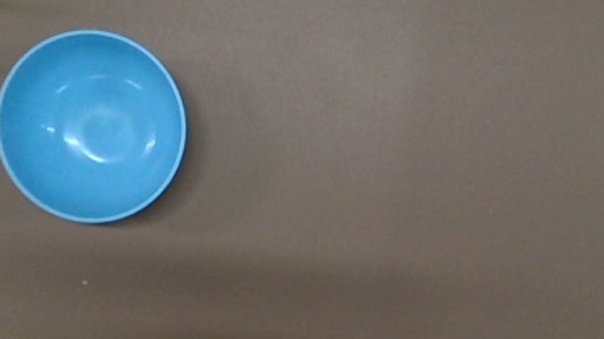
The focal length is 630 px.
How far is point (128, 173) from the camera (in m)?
0.479
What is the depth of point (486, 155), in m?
0.493
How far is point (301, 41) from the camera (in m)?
0.484
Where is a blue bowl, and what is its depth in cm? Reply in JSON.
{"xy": [89, 118], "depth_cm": 47.6}
